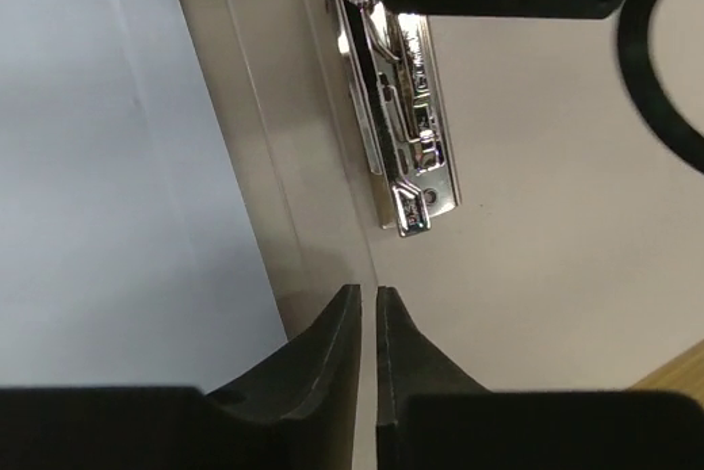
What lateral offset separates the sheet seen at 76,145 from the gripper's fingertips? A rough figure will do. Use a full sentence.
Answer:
Seen from the wrist camera, the sheet seen at 76,145 is offset from the fingertips by 7 centimeters left.
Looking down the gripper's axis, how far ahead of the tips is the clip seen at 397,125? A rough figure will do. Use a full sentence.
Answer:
For the fingertips to be even with the clip seen at 397,125, the arm must advance 5 centimeters.
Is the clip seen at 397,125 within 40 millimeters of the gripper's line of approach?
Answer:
Yes
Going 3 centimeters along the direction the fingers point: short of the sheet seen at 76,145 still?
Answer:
No
